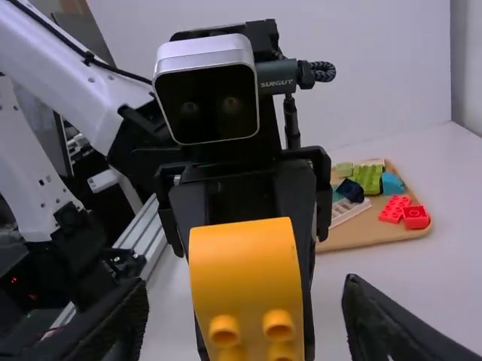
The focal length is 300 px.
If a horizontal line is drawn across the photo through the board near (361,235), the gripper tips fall below it.
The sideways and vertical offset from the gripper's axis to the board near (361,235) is 19.0 cm right and 20.9 cm down.
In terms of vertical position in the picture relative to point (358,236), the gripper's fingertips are further down.
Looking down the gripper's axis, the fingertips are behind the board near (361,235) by 32.0 cm.
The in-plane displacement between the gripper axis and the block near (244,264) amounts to 0.0 cm right and 1.5 cm up.
